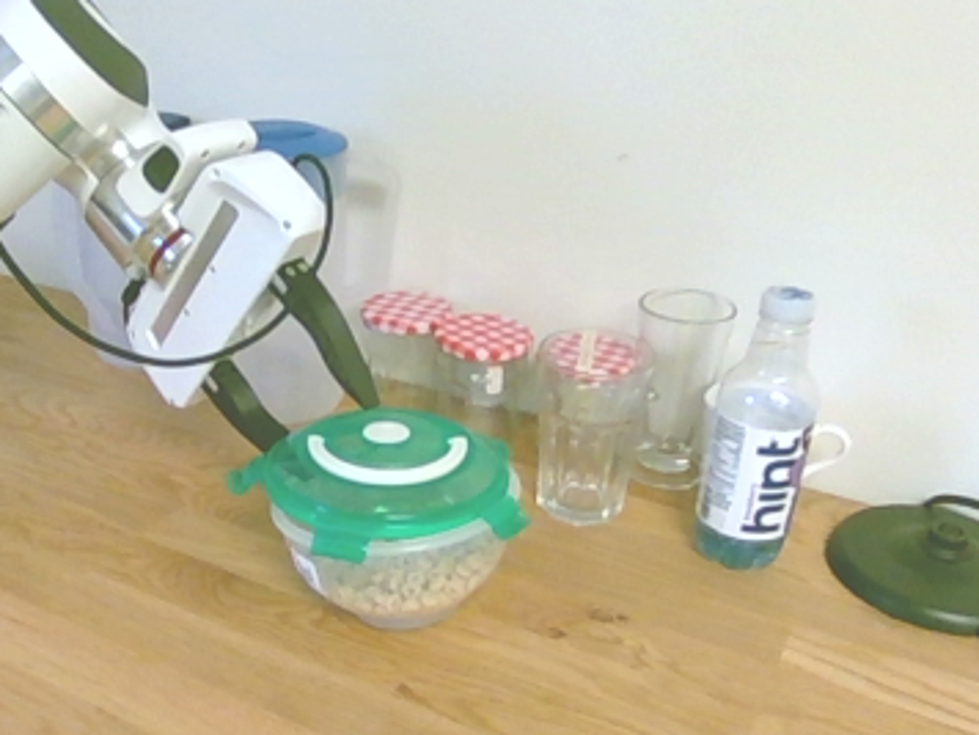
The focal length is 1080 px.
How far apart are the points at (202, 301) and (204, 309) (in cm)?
0.6
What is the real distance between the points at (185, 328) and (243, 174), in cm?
13.1
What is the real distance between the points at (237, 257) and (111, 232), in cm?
9.2
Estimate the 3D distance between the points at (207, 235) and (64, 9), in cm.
15.3
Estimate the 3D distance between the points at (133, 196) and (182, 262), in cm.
5.4
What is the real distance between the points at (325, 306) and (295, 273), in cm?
2.8
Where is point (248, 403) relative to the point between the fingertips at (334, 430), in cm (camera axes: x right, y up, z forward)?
-5.9, 2.0, 3.0
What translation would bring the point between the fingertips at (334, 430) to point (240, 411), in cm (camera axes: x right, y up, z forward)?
-6.5, 1.4, 3.3
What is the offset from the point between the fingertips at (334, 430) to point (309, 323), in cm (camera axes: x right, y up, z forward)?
-1.4, 6.6, -3.9
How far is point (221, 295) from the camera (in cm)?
69.8
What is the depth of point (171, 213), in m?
0.69
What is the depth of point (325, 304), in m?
0.68
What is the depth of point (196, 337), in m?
0.73
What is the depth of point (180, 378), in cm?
75.6
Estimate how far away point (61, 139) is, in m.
0.63
